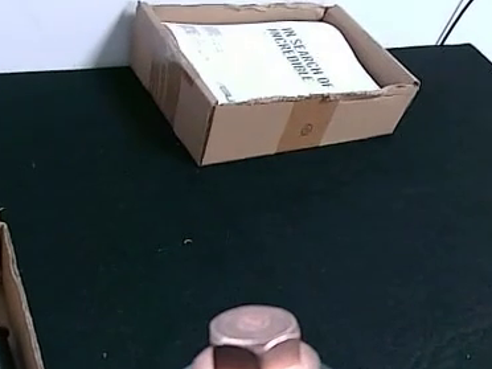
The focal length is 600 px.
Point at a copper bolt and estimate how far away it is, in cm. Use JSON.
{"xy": [257, 364], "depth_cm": 10.0}
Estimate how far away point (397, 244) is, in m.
0.42
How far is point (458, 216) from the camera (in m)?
0.46
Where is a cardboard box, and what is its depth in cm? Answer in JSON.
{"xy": [218, 132], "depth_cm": 39.0}
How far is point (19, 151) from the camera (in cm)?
36.6
